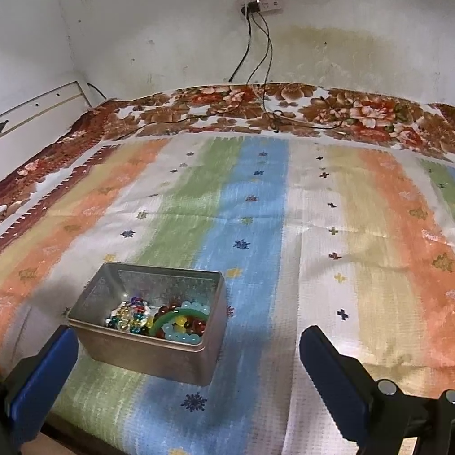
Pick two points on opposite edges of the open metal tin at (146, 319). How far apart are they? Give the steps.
Real size: about 11.4 cm
Edges: (135, 372), (158, 267)
Apparent size = sqrt((158 - 135)^2 + (372 - 267)^2) = 107 px
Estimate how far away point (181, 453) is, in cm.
20.1
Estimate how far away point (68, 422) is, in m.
0.232
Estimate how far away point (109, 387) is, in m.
0.255
